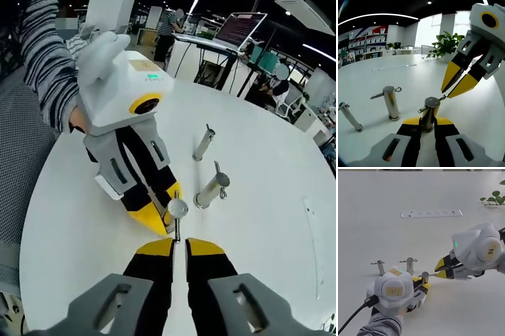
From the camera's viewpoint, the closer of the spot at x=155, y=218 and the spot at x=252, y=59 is the spot at x=155, y=218.
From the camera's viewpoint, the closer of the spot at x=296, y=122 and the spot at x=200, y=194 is the spot at x=200, y=194.
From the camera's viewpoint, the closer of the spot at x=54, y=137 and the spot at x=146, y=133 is the spot at x=146, y=133.
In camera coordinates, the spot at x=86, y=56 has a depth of 0.08 meters.
